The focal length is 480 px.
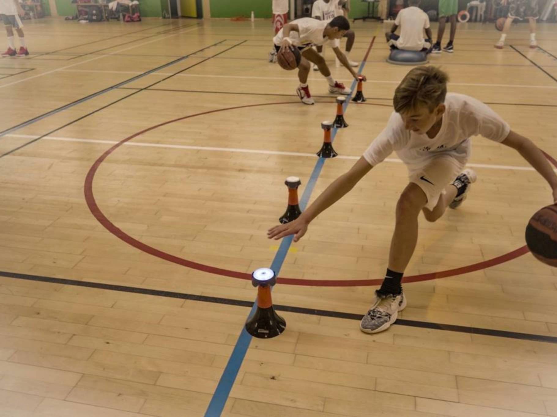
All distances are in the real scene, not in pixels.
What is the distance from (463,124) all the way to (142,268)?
218cm

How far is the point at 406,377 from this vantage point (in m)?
2.32

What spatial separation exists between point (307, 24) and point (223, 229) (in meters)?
4.10

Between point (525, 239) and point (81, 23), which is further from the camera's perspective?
point (81, 23)

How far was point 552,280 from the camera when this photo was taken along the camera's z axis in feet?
9.86

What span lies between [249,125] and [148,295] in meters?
3.59

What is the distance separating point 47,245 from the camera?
11.7ft

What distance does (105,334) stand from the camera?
2.67 meters

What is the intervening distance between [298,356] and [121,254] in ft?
5.20

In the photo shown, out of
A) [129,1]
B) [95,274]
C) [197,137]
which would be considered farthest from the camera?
[129,1]

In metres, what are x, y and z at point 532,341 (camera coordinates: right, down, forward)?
(1.33, 0.70, 2.51)

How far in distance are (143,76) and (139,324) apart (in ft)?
23.7

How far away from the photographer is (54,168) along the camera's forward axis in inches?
193

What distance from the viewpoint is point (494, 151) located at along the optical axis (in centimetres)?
518

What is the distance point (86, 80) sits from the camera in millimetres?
8779

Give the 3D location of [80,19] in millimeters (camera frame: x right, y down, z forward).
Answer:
(-7333, -7025, 18098)

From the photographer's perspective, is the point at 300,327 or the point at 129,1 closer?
the point at 300,327

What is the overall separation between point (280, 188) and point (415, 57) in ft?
20.9

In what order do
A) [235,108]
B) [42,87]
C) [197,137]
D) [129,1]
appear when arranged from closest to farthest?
[197,137]
[235,108]
[42,87]
[129,1]

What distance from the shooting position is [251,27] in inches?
626

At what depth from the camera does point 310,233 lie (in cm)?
363

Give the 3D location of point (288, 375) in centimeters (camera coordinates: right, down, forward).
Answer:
(5, 82, 236)

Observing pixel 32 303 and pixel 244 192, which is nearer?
pixel 32 303
